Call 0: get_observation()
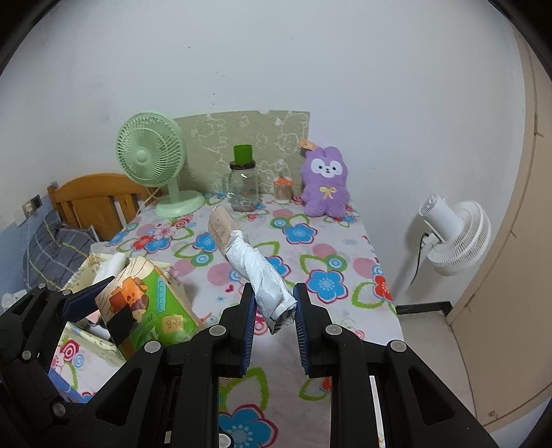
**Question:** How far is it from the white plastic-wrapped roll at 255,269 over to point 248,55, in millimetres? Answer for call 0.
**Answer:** 674

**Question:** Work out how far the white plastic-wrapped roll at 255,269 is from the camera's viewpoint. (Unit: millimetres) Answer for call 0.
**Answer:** 111

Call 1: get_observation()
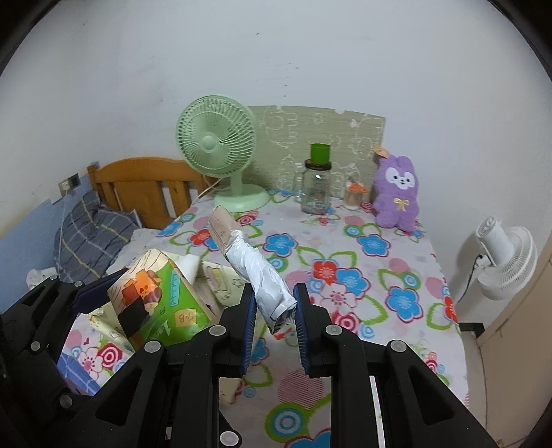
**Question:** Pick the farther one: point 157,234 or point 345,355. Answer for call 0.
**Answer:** point 157,234

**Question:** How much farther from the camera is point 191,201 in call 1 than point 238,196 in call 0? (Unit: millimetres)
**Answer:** 272

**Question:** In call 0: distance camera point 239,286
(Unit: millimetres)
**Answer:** 377

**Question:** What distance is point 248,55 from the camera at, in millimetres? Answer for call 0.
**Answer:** 469

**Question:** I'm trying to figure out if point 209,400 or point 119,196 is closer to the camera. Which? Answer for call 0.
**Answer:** point 209,400

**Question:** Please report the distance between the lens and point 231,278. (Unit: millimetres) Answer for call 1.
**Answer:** 272

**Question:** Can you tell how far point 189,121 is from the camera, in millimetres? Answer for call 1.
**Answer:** 427

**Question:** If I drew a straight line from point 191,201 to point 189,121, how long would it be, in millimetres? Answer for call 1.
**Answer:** 471

